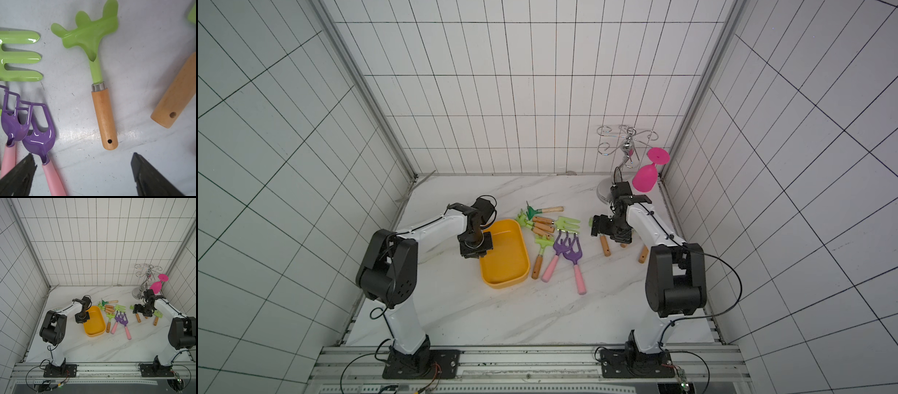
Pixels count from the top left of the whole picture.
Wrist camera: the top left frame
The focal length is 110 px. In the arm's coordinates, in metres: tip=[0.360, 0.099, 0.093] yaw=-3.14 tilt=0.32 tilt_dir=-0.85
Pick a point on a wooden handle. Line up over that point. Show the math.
Wooden handle: at (103, 112)
Where the gripper would land: (95, 121)
Offset right in the image ≈ 0.012 m
Offset up in the image ≈ 0.023 m
Image right, in the arm's axes = (cos(yaw), sin(yaw)) = (cos(-3.14), sin(-3.14)) = (-1.000, -0.002)
Image up, in the arm's axes = (-sin(yaw), cos(yaw)) = (0.002, -1.000)
Move = offset right · image right + offset up · image up = 0.012 · (-1.000, -0.002) + 0.023 · (0.002, -1.000) = (-0.012, -0.023) m
New position = tip + move = (0.360, 0.099) + (-0.012, -0.023) = (0.348, 0.076) m
Distance to move = √((-0.012)² + (-0.023)²) = 0.026 m
Lined up to begin with (within 0.02 m)? 0.026 ≥ 0.02, so no
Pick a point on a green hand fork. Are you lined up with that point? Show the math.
Green hand fork: at (10, 55)
Where the gripper would land: (95, 121)
Offset right in the image ≈ -0.132 m
Offset up in the image ≈ 0.091 m
Image right, in the arm's axes = (cos(yaw), sin(yaw)) = (cos(-3.14), sin(-3.14)) = (-1.000, -0.002)
Image up, in the arm's axes = (-sin(yaw), cos(yaw)) = (0.002, -1.000)
Move = offset right · image right + offset up · image up = -0.132 · (-1.000, -0.002) + 0.091 · (0.002, -1.000) = (0.132, -0.091) m
New position = tip + move = (0.360, 0.099) + (0.132, -0.091) = (0.492, 0.008) m
Distance to move = √(0.132² + (-0.091)²) = 0.160 m
Lined up (within 0.02 m)? 0.160 ≥ 0.02, so no
